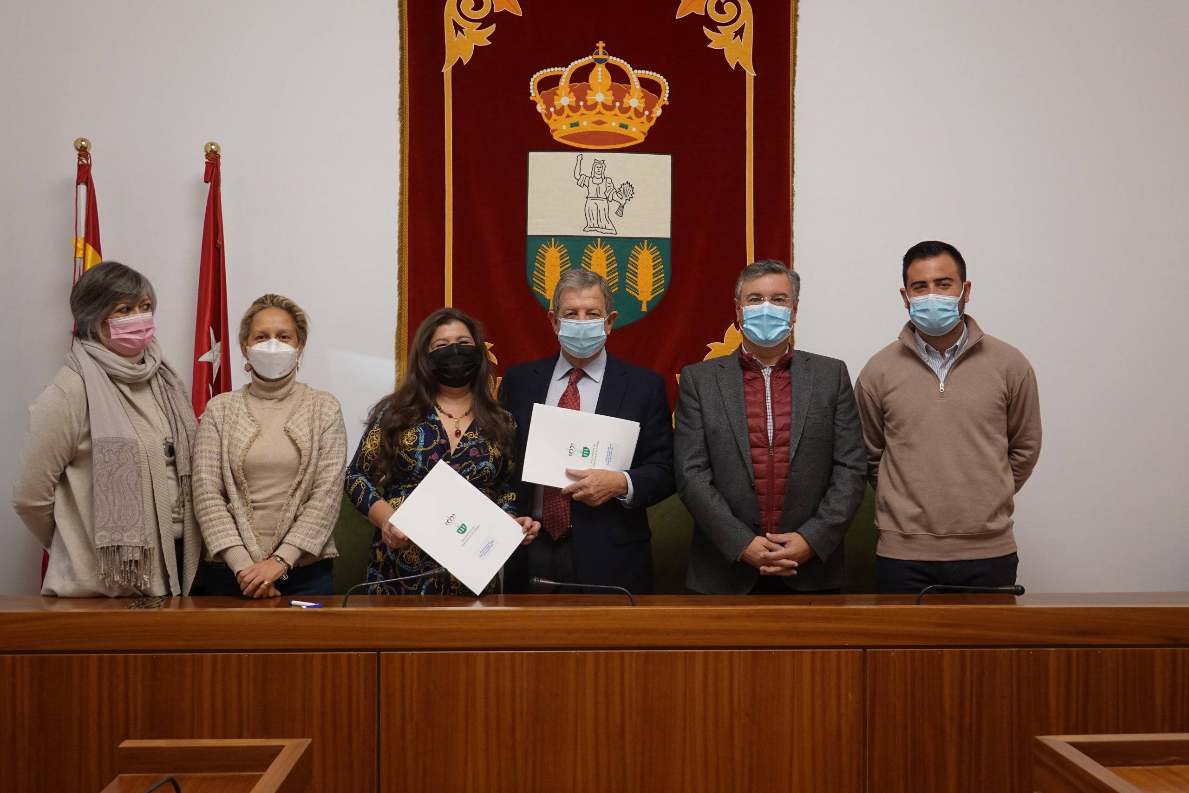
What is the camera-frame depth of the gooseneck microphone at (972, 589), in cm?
216.2
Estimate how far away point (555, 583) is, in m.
2.412
